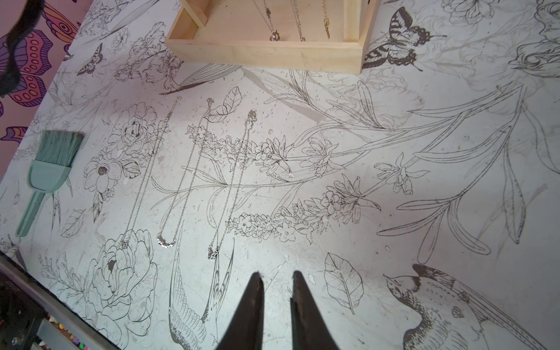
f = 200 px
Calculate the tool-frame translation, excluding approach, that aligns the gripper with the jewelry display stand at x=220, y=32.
Left 9.5 centimeters; up 13.6 centimeters.

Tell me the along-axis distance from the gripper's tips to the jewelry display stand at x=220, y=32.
33.3 centimeters.

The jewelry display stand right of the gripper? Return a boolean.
False

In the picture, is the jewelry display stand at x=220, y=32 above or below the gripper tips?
Above.

